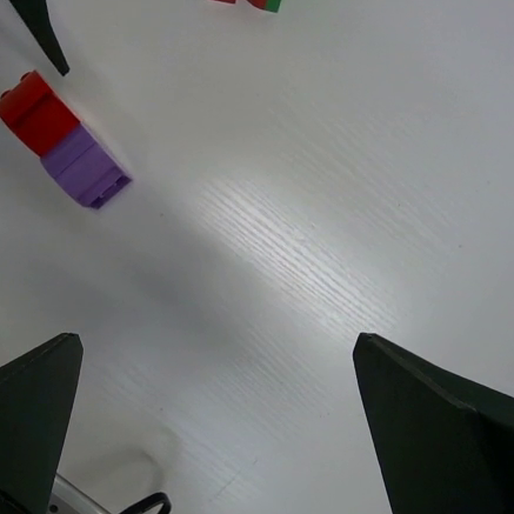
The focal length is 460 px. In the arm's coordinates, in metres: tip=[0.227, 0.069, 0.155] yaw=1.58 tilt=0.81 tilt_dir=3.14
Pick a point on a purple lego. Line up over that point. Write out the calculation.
Purple lego: at (79, 165)
Going straight down, the gripper lands at: (215, 296)
Offset right in the picture ≈ -0.074 m
Offset up in the picture ≈ 0.078 m
Picture right, in the arm's axes = (cos(yaw), sin(yaw)) = (cos(1.58), sin(1.58)) = (-0.009, 1.000)
Picture up, in the arm's axes = (-sin(yaw), cos(yaw)) = (-1.000, -0.009)
Move = offset right * picture right + offset up * picture up = -0.074 * (-0.009, 1.000) + 0.078 * (-1.000, -0.009) = (-0.077, -0.075) m
New position = tip + move = (0.227, 0.069) + (-0.077, -0.075) = (0.150, -0.006) m
Length of the move = sqrt((-0.077)^2 + (-0.075)^2) = 0.107 m
Lined up before the move (within 0.02 m)? 0.107 >= 0.02, so no
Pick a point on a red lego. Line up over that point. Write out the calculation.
Red lego: at (32, 109)
Going straight down, the gripper lands at: (215, 296)
Offset right in the picture ≈ -0.100 m
Offset up in the picture ≈ 0.108 m
Picture right, in the arm's axes = (cos(yaw), sin(yaw)) = (cos(1.58), sin(1.58)) = (-0.009, 1.000)
Picture up, in the arm's axes = (-sin(yaw), cos(yaw)) = (-1.000, -0.009)
Move = offset right * picture right + offset up * picture up = -0.100 * (-0.009, 1.000) + 0.108 * (-1.000, -0.009) = (-0.107, -0.101) m
New position = tip + move = (0.227, 0.069) + (-0.107, -0.101) = (0.120, -0.032) m
Length of the move = sqrt((-0.107)^2 + (-0.101)^2) = 0.147 m
Lined up before the move (within 0.02 m)? 0.147 >= 0.02, so no
